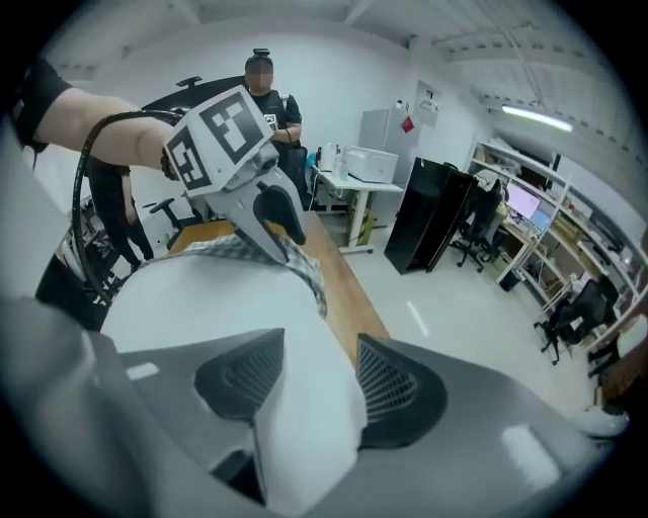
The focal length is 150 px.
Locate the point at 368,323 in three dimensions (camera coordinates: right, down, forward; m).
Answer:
(0.101, 0.147, 0.323)

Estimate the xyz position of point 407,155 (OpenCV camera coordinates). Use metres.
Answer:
(0.963, -1.177, 1.418)

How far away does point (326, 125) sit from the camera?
1.480 m

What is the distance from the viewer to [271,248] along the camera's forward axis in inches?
6.68

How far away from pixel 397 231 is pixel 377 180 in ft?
1.689

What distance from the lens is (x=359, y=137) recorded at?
1.609 m

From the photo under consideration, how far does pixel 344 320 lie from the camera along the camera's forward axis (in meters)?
0.326

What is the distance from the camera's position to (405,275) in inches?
54.52

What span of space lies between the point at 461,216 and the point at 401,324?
3.448 feet

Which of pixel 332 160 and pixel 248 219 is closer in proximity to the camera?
pixel 248 219

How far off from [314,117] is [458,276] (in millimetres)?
2455

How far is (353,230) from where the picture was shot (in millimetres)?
1389

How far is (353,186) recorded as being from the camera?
1.020m

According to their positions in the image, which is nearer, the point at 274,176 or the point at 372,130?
the point at 274,176

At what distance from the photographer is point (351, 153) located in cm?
107.4

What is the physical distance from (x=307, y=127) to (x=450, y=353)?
2.585 m

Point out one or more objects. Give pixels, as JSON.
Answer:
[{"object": "bare white pillow", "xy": [203, 303]}]

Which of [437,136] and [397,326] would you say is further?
[437,136]
